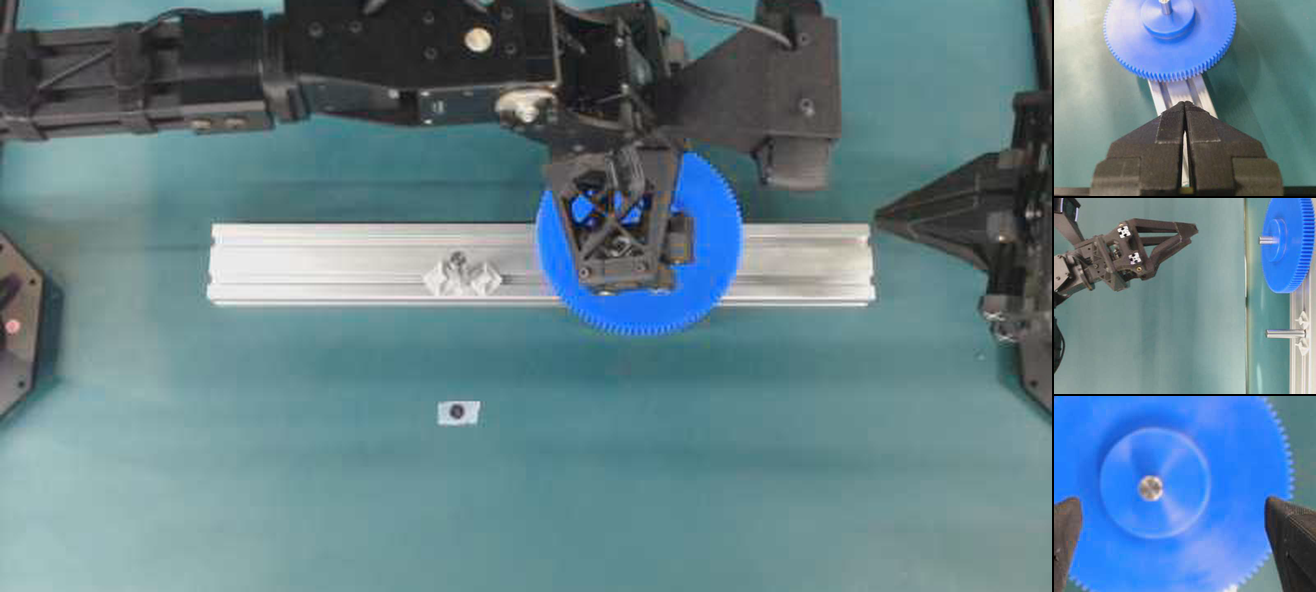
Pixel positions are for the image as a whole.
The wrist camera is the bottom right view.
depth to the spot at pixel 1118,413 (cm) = 28.4
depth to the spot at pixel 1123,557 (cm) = 29.5
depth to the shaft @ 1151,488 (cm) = 26.3
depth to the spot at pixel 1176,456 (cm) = 27.9
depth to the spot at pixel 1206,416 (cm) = 28.3
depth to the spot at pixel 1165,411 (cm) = 28.3
